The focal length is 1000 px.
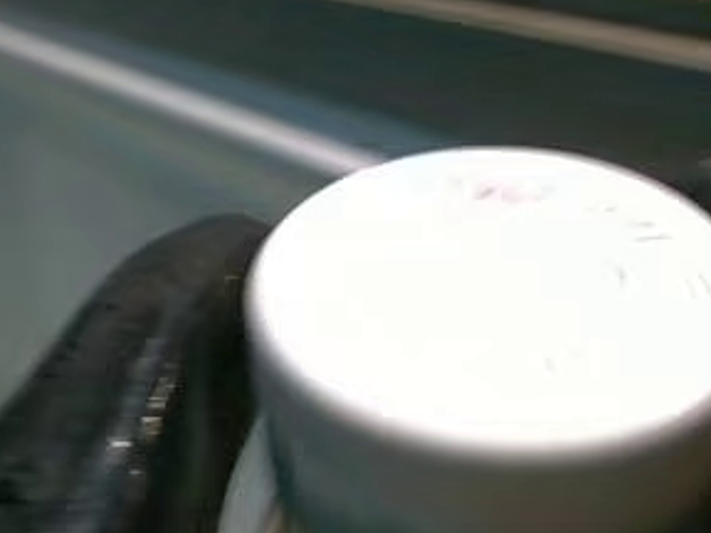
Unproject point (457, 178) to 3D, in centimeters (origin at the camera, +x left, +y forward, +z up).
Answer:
(-0.9, 9.0, 0.8)

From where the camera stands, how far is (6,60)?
0.303 m

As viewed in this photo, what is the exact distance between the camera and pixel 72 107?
0.284 meters

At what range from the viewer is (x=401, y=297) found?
75 mm

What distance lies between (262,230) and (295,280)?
1.4cm

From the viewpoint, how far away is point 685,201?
0.092m

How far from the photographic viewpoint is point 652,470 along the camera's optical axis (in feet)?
0.210

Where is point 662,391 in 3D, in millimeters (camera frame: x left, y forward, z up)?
(-20, 65, -8)

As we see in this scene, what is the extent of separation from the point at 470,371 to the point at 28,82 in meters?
0.260

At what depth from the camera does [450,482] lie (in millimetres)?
64

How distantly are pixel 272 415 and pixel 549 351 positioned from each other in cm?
2.0

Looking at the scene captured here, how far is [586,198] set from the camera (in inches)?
3.36

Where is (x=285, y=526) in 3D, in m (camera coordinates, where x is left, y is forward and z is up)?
(0.005, 0.079, -0.020)

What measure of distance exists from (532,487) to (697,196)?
40 millimetres

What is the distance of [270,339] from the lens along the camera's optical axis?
2.85 inches

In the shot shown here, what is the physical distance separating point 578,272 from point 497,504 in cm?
2.0

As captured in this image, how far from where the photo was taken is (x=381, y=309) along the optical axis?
0.242 feet
